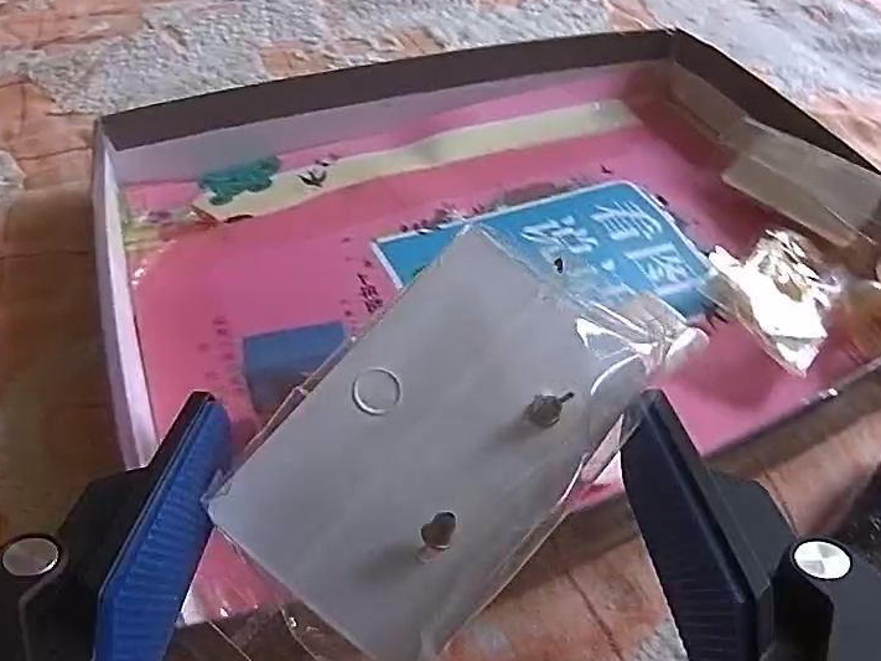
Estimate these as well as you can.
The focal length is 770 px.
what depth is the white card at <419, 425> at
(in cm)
That's 11.1 cm.

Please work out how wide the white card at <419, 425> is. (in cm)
That'd be about 3.9 cm.

